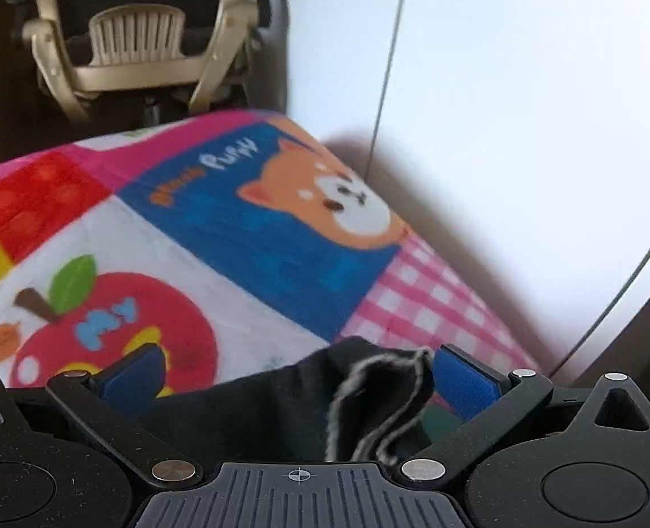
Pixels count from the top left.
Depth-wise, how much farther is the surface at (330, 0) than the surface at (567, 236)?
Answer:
29.4 cm
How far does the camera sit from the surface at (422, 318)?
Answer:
25.5 cm
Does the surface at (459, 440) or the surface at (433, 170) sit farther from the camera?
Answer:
the surface at (433, 170)
